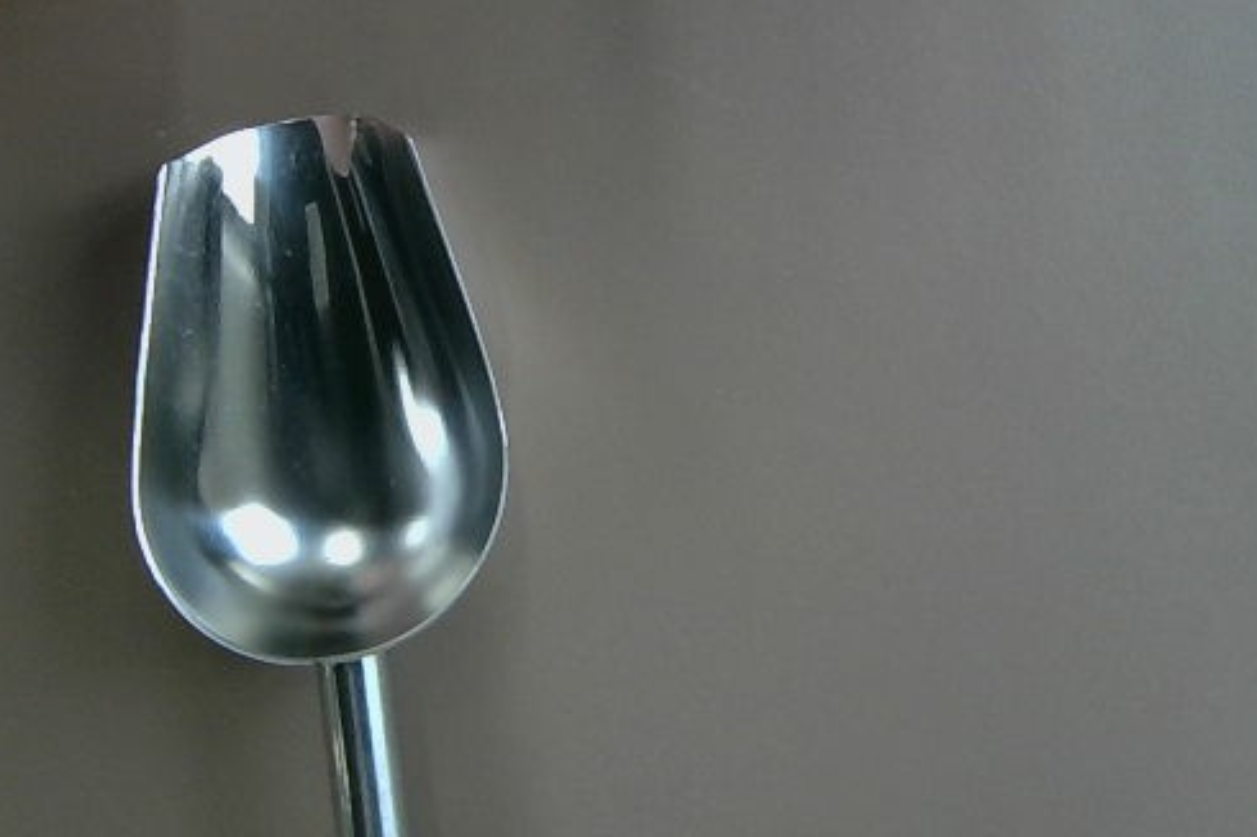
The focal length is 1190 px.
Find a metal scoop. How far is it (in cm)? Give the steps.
Pixel: (316, 445)
Edge pixels: (137, 517), (498, 517)
Apparent span = 498 - 137 = 361 px
Physical span ≈ 9.3 cm
Distance = focal length * physical span / apparent span = 1190 * 9.3 / 361 = 30.7 cm
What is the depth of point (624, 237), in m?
0.343
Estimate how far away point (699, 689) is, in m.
0.349
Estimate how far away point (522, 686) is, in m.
0.348
